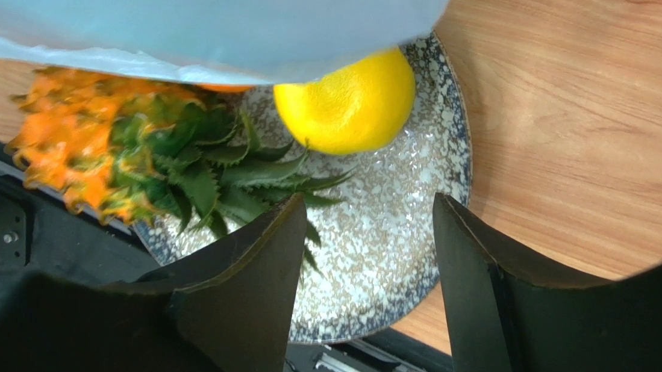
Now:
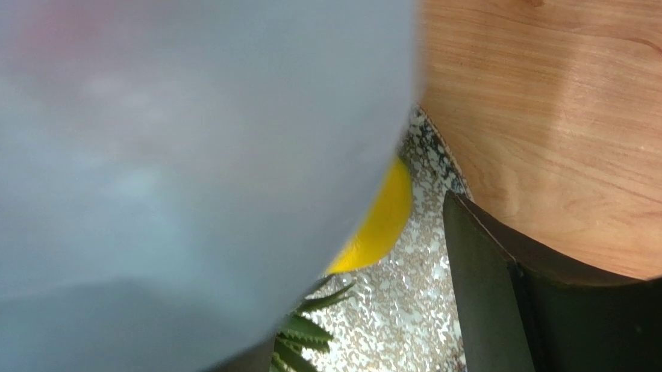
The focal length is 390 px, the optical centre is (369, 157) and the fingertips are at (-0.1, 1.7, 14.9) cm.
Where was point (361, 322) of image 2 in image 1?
[351, 226]
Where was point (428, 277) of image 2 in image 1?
[416, 181]
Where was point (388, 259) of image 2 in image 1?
[382, 165]
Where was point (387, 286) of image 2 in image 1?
[379, 190]
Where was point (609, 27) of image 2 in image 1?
out of view
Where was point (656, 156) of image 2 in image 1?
[609, 80]
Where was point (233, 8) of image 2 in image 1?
out of view
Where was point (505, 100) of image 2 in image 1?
[496, 28]
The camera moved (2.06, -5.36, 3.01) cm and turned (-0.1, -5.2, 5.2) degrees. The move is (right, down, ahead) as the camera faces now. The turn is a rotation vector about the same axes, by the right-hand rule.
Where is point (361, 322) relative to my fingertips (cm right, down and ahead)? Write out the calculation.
Match in image 1: (351, 226)
Lens distortion: small
With the camera's turn undone = (351, 226) rotated by (0.1, 5.2, -5.2) degrees = (393, 225)
Shift in y = 225 - 322 = -97 px
Pixels from centre = 225 - 157 = 68 px
Depth = (focal length · move down - pixels from centre · move ahead) / shift = (390 · (-5.36) - 68 · 3.01) / (-97) = (-2090.4 - 204.68) / (-97) = -2295.08 / (-97) = 23.7 cm
Right of the camera = (x - centre x) · depth / focal length = (361 - 369) · 23.7 / 390 = -0.5 cm
Down from the camera = (y - centre y) · depth / focal length = (322 - 157) · 23.7 / 390 = 10.0 cm
From the fingertips = (right, down, depth) - fingertips = (-0.5, 10.0, 23.7) - (-0.1, 1.7, 14.9) = (-0.4, 8.3, 8.8) cm
Between the fingers? no
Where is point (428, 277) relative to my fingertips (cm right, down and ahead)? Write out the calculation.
Match in image 1: (416, 181)
Lens distortion: small
With the camera's turn undone = (416, 181) rotated by (0.1, 5.2, -5.2) degrees = (454, 175)
Shift in y = 175 - 277 = -102 px
Pixels from centre = 175 - 157 = 18 px
Depth = (focal length · move down - pixels from centre · move ahead) / shift = (390 · (-5.36) - 18 · 3.01) / (-102) = (-2090.4 - 54.18) / (-102) = -2144.58 / (-102) = 21.0 cm
Right of the camera = (x - centre x) · depth / focal length = (428 - 369) · 21.0 / 390 = 3.2 cm
Down from the camera = (y - centre y) · depth / focal length = (277 - 157) · 21.0 / 390 = 6.5 cm
From the fingertips = (right, down, depth) - fingertips = (3.2, 6.5, 21.0) - (-0.1, 1.7, 14.9) = (3.3, 4.8, 6.1) cm
Between the fingers? no
